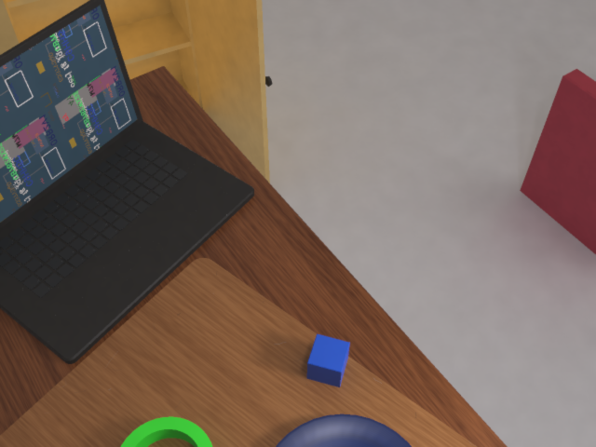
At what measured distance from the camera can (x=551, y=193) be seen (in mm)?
2033

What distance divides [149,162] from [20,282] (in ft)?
0.809

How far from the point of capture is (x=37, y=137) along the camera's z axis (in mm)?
928

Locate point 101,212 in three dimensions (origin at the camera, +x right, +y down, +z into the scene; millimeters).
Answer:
(-264, -14, 956)

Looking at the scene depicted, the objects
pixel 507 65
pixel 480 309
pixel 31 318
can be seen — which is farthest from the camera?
pixel 507 65

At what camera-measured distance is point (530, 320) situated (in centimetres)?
186.8

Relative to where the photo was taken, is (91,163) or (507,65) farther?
(507,65)

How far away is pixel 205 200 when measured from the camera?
97.1 centimetres

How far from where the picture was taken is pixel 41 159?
37.31 inches

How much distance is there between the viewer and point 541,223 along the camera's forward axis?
2073mm

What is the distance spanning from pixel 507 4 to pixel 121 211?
2.240 metres

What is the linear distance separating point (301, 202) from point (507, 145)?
0.705 m

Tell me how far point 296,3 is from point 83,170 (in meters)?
1.935

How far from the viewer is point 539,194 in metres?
2.078

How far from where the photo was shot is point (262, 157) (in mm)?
2008

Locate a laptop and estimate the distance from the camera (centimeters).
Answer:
(91, 187), 98.5 centimeters

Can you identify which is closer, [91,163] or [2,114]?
[2,114]

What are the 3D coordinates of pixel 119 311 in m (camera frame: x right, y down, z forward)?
(-0.217, 0.107, 0.861)
